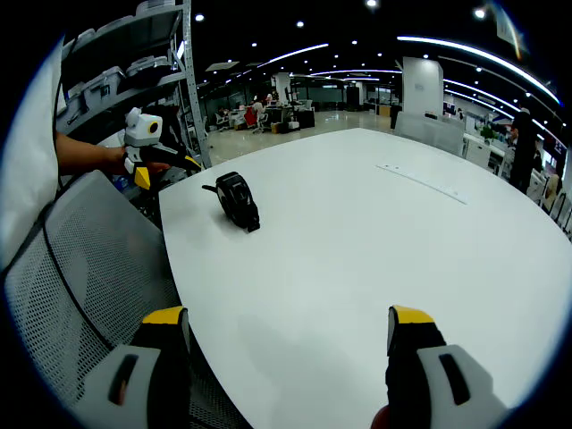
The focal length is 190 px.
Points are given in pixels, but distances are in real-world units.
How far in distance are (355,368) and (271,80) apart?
656.9 cm

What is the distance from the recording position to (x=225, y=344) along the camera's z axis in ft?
0.538

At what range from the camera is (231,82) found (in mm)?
4681

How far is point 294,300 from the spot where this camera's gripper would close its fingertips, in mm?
86

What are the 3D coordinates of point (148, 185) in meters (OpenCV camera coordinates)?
(-0.238, -0.061, 0.252)

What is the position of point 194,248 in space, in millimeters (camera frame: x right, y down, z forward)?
(-162, 45, 293)

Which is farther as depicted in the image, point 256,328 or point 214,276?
point 214,276

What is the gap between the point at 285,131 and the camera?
4.247 m

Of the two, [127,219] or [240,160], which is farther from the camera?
[240,160]

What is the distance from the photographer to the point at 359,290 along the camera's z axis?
0.206 metres

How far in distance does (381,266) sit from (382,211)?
13.5 cm

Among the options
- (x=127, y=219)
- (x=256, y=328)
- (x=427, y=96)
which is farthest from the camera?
(x=427, y=96)

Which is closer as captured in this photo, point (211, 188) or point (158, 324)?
point (158, 324)

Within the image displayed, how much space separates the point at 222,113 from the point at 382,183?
20.557ft

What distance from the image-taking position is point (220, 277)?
24.1 cm

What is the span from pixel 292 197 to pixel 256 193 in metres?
0.089

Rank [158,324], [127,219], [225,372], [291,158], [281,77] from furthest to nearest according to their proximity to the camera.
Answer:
1. [281,77]
2. [291,158]
3. [127,219]
4. [225,372]
5. [158,324]

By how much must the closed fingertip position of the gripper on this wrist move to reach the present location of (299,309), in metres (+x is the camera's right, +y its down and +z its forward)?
(0.008, 0.037, 0.070)

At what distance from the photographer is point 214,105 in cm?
493.6

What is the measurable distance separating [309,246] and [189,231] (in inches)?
9.09

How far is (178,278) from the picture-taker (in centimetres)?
24.0

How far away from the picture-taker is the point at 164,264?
0.941 ft

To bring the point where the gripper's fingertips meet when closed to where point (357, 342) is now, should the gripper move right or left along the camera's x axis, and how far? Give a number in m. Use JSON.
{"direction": "right", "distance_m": 0.066}

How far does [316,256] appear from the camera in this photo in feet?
0.845

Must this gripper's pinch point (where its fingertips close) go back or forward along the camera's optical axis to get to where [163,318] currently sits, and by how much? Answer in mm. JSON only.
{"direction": "back", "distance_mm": 46}

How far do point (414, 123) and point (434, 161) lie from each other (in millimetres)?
494

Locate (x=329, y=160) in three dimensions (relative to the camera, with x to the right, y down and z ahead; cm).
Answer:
(12.4, -18.9, 55.6)
